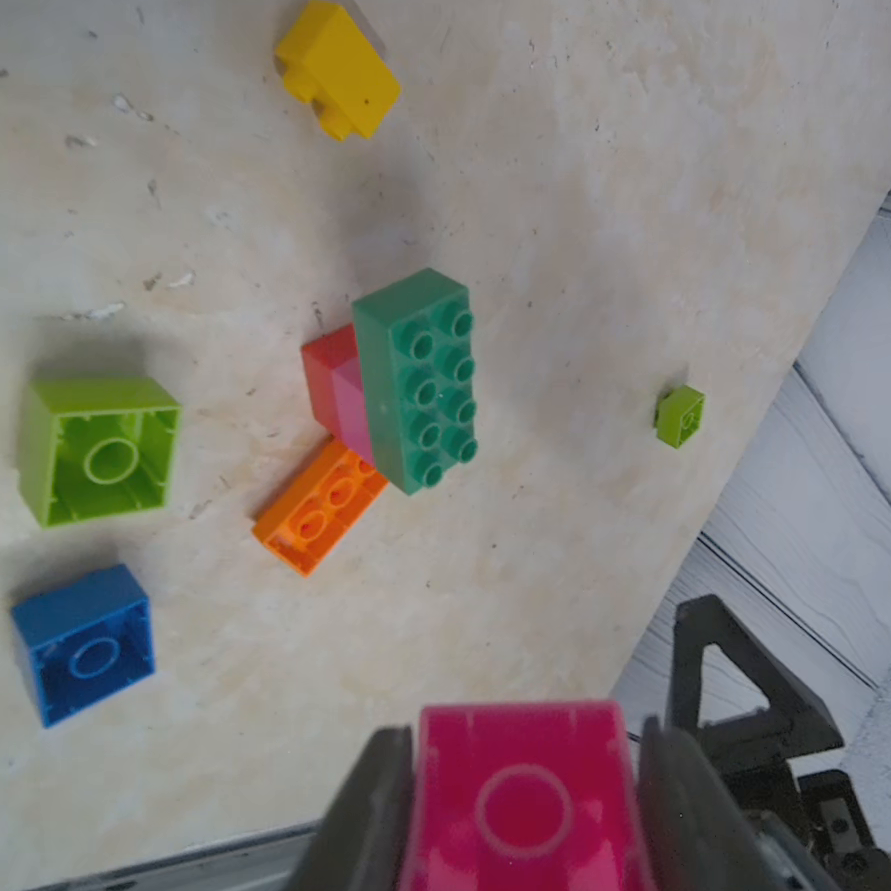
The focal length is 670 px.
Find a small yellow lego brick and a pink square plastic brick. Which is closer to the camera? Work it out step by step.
Small yellow lego brick: pixel (338, 76), depth ≈ 19.8 cm
Pink square plastic brick: pixel (524, 830), depth ≈ 8.3 cm
Depths: 8.3 < 19.8
Answer: pink square plastic brick
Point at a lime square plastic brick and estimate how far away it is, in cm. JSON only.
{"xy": [98, 426], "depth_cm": 18.2}
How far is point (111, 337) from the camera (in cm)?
19.2
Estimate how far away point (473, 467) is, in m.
0.36
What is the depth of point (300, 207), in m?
0.22
